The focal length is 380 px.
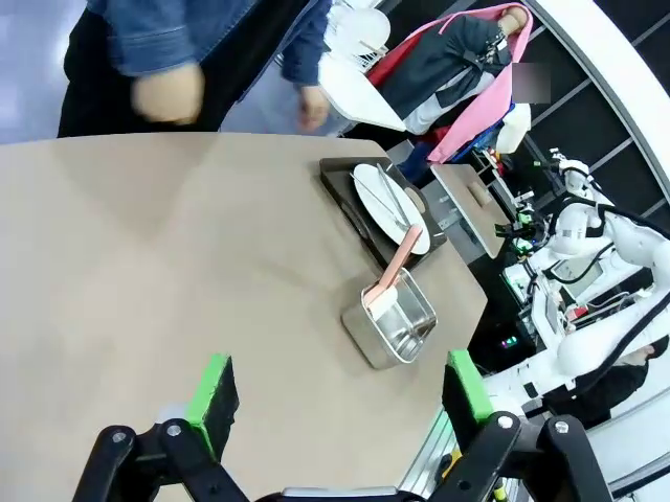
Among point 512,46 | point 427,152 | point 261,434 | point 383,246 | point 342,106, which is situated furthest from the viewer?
point 427,152

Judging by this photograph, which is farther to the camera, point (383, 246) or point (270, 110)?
point (270, 110)

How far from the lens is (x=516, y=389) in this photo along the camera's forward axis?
0.872 meters

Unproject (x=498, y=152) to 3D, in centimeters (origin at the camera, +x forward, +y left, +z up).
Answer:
(281.7, -133.7, 85.1)

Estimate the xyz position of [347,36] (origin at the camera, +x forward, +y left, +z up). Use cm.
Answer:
(150.2, -5.7, 98.6)

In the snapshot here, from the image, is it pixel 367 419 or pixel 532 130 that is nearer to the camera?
pixel 367 419

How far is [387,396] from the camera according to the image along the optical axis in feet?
1.748

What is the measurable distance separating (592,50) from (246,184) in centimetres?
450.2

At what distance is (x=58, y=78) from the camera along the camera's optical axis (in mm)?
1366

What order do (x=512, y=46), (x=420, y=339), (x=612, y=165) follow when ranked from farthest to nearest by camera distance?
(x=612, y=165)
(x=512, y=46)
(x=420, y=339)

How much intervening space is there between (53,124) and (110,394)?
157.8 centimetres

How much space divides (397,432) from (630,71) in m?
4.625

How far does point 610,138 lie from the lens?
11.185 ft

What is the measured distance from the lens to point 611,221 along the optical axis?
88.4 centimetres

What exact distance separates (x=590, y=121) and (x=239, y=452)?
4.725 meters

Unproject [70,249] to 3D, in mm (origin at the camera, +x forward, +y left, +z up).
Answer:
(319, 265, 7)

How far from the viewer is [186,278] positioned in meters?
0.408

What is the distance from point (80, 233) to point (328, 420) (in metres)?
0.356

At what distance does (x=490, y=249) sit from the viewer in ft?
6.358

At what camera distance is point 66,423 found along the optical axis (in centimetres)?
23.6

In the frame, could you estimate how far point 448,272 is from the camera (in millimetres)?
957

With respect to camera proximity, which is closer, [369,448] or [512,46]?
[369,448]

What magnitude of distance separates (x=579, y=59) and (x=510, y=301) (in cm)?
339.8
